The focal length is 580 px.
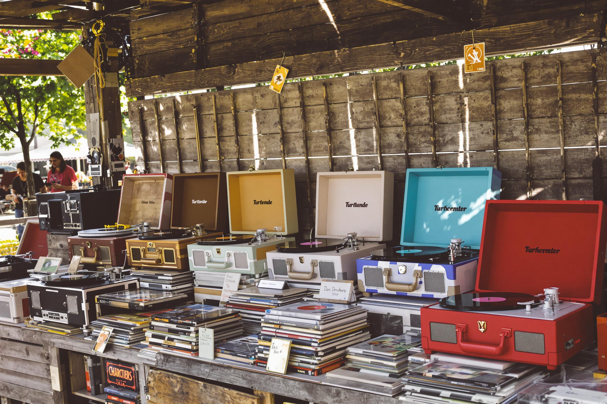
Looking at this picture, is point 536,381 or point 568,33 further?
point 568,33

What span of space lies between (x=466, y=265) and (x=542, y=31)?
1364 millimetres

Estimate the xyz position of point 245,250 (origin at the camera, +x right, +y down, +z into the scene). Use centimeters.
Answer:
(-34, 28, 345)

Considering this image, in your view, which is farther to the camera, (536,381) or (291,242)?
(291,242)

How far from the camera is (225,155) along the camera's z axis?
4.57 metres

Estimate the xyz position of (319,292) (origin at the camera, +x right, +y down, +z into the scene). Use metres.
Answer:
(0.08, 0.48, 3.08)

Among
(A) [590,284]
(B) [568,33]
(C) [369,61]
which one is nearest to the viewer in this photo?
(A) [590,284]

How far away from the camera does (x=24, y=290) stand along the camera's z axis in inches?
157

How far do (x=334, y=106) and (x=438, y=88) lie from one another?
0.75 meters

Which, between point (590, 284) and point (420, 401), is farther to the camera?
point (590, 284)

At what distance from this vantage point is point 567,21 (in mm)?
3027

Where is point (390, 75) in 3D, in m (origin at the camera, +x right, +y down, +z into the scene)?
(0.54, -0.79, 3.65)

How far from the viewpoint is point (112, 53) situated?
515 centimetres

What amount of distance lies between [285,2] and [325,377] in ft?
9.06

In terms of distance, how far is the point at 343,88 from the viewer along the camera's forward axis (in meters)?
3.88

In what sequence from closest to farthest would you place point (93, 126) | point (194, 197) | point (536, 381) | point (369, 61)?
point (536, 381) < point (369, 61) < point (194, 197) < point (93, 126)

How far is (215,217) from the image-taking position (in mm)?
4234

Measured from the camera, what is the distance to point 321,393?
243 centimetres

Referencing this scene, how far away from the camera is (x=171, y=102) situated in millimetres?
4781

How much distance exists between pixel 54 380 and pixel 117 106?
2584 mm

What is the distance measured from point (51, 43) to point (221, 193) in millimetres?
9414

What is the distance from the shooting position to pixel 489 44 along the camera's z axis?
3.27 meters

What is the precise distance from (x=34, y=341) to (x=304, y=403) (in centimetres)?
209
